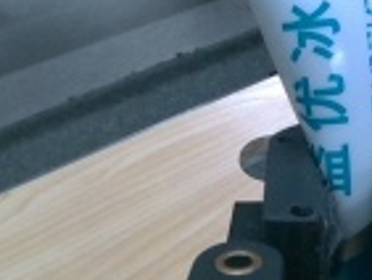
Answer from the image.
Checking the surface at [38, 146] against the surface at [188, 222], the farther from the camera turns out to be the surface at [38, 146].
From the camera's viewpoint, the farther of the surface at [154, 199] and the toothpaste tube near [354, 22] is the surface at [154, 199].
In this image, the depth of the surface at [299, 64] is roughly 81 mm.
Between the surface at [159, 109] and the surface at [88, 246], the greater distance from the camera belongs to the surface at [159, 109].
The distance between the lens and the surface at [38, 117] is 1466 mm.
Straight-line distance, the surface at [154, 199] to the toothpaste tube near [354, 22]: 357 mm.
